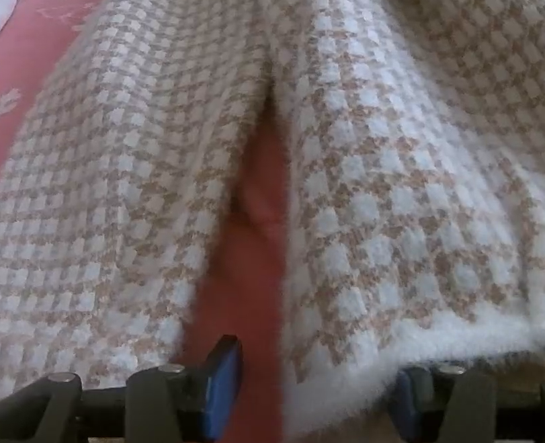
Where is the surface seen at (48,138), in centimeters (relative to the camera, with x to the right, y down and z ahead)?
(-11.4, -4.2, 23.4)

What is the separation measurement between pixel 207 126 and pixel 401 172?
9.6 centimetres

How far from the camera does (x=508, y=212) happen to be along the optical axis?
141 mm

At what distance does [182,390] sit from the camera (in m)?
0.10

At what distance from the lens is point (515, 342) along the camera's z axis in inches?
4.61

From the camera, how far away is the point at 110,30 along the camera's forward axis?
0.825 ft

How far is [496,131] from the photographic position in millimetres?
167

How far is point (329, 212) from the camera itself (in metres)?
0.14

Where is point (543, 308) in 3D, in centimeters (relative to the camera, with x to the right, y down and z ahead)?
(7.3, 2.4, 11.9)

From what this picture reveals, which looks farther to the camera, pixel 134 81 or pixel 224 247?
pixel 134 81

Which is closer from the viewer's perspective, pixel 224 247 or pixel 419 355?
pixel 419 355

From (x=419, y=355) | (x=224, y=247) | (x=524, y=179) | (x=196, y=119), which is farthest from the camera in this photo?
(x=196, y=119)

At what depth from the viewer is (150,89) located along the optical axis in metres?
0.23

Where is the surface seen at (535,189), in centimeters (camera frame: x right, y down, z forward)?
(8.4, -1.0, 14.4)

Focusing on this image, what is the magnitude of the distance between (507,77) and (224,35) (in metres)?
0.15

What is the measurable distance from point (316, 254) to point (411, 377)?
0.146 feet

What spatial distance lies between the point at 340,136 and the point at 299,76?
3.8 cm

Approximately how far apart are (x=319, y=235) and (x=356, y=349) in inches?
1.34

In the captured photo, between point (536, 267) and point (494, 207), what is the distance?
24mm

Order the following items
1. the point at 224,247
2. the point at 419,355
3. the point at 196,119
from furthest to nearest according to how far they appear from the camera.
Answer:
1. the point at 196,119
2. the point at 224,247
3. the point at 419,355

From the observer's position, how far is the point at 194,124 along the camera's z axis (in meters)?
0.22

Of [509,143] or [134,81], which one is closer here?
[509,143]

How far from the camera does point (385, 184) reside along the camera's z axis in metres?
0.14
